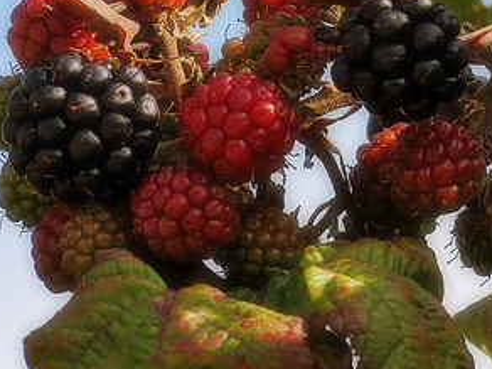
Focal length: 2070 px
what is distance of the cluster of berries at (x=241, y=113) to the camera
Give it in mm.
280

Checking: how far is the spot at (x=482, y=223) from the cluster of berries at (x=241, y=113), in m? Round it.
0.05

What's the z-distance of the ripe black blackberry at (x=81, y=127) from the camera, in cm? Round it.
28

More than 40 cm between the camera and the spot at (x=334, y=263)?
No.

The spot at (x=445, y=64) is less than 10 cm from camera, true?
No.

